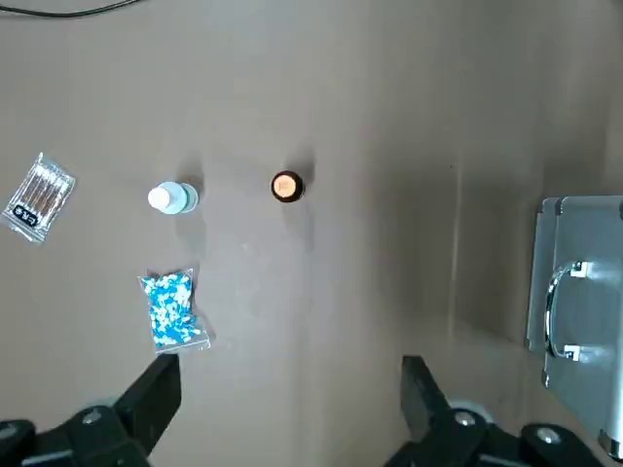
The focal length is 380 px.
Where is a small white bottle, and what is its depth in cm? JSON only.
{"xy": [171, 198], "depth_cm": 51.7}
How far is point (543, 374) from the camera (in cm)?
52.1
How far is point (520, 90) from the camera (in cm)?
57.4
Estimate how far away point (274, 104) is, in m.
0.58
